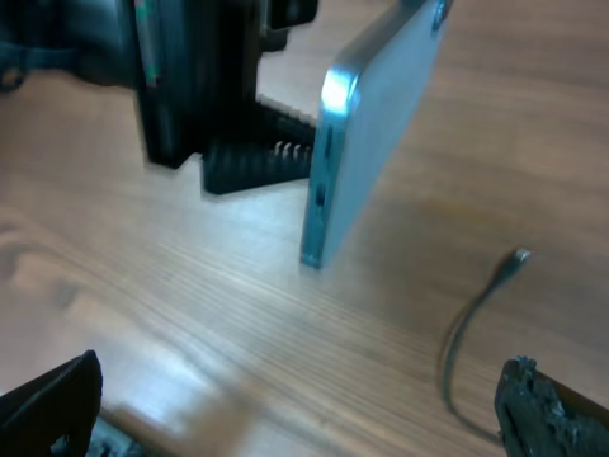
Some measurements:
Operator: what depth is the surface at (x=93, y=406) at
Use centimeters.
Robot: 9.3 cm
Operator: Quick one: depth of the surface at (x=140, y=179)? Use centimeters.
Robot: 55.1 cm
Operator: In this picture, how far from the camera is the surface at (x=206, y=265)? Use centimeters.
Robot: 49.3 cm
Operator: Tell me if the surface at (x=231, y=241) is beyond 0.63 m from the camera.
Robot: no
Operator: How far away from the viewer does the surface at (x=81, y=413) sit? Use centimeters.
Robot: 8.7 cm
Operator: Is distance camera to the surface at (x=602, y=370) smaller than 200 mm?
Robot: no
